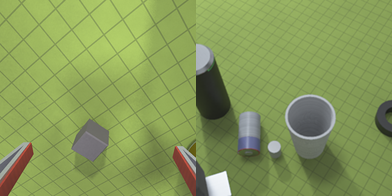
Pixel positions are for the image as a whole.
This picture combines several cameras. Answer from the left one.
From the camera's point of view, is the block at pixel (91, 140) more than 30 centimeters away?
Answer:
No
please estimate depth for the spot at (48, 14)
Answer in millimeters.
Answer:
Around 124 millimeters.
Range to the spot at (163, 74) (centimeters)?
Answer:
It's roughly 13.2 centimeters from the lens.
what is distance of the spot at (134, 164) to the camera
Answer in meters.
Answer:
0.171 meters or so.
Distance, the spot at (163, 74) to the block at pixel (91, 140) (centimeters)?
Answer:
Somewhere around 8.6 centimeters.
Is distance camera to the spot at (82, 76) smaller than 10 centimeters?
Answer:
No
